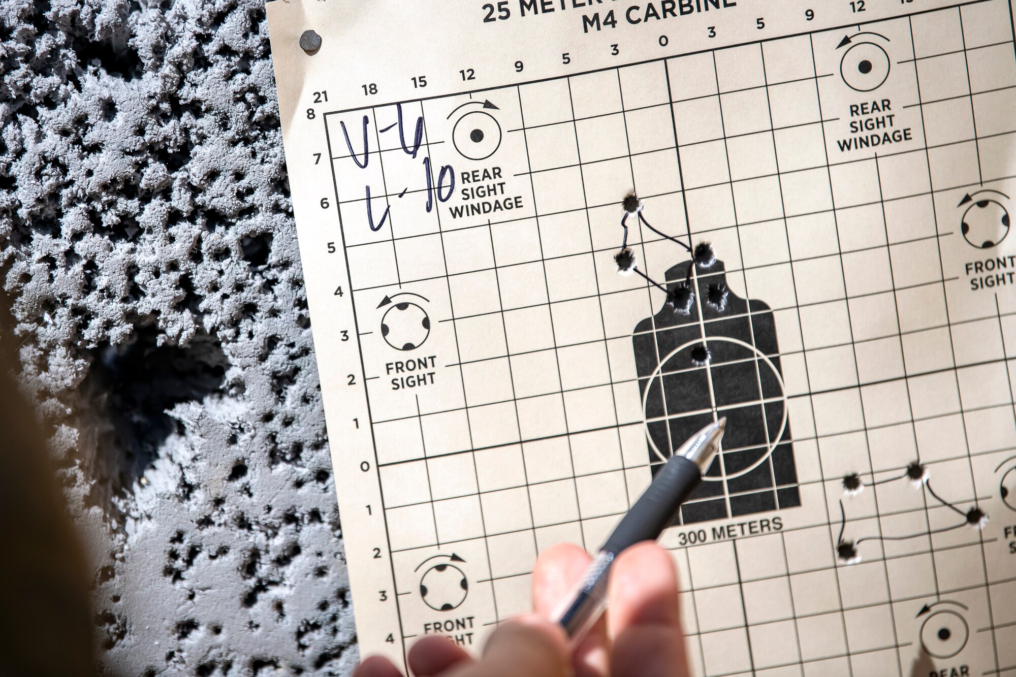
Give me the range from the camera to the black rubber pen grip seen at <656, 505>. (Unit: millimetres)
179 millimetres
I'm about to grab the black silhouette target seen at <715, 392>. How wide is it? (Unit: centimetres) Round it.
4 centimetres
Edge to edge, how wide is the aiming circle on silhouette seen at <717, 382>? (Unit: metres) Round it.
0.04 metres
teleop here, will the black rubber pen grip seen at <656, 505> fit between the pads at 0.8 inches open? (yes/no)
yes
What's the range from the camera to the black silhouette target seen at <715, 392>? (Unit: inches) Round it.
9 inches
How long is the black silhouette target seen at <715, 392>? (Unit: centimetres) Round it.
8 centimetres
